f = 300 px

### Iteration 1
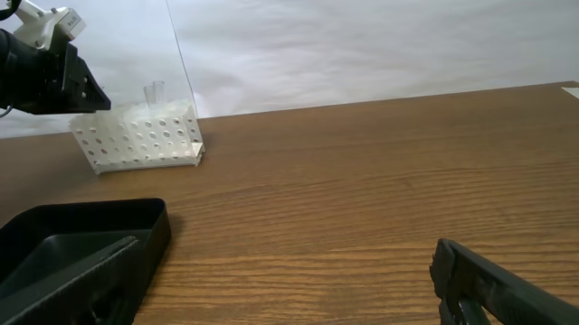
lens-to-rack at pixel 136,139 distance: 456 mm
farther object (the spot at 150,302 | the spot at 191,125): the spot at 191,125
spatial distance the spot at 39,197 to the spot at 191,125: 257 mm
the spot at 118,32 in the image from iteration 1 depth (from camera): 547 mm
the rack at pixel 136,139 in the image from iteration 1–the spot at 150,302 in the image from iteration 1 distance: 267 mm

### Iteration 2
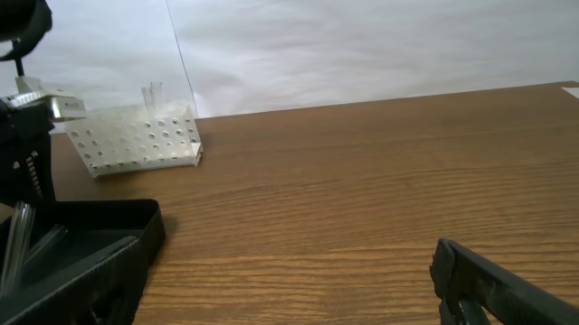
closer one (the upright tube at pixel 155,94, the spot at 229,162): the spot at 229,162

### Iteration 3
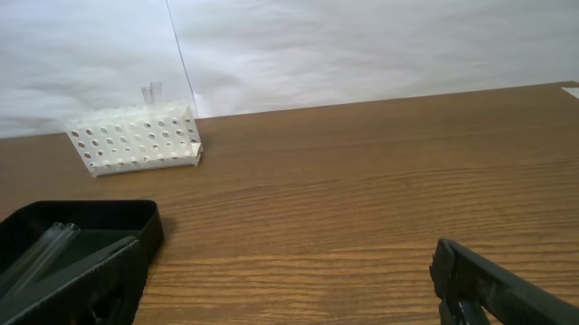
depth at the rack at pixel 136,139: 456 mm

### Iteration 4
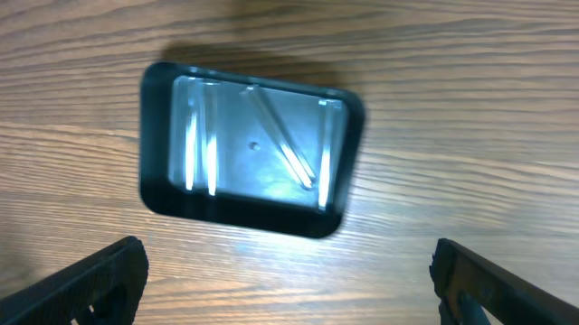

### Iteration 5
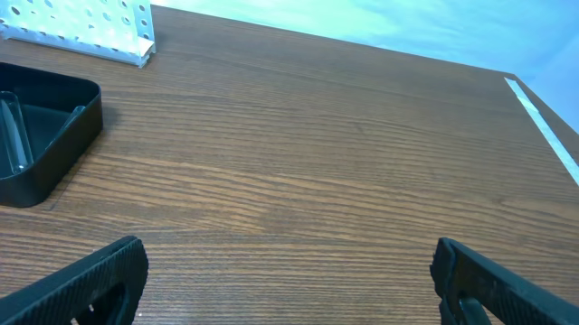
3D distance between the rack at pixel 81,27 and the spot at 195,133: 224 mm

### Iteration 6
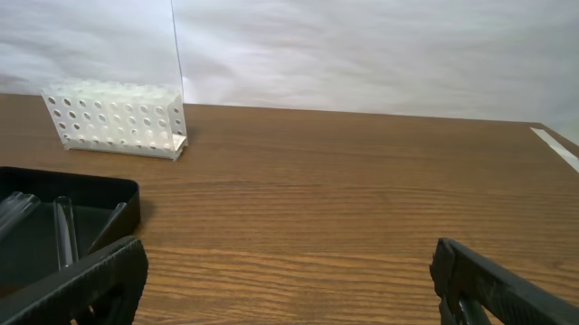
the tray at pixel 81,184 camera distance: 332 mm
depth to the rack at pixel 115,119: 433 mm
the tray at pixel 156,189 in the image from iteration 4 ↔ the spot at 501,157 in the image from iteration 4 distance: 332 mm
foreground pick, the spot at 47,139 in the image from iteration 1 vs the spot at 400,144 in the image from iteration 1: the spot at 400,144 in the image from iteration 1
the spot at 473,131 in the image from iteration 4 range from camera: 278 mm
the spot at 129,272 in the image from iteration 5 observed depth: 90 mm
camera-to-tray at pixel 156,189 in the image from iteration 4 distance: 281 mm
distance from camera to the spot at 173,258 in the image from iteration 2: 322 mm
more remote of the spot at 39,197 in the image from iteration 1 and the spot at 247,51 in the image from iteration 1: the spot at 247,51 in the image from iteration 1
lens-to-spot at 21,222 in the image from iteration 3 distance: 346 mm
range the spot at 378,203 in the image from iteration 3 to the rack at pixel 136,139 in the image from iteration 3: 367 mm
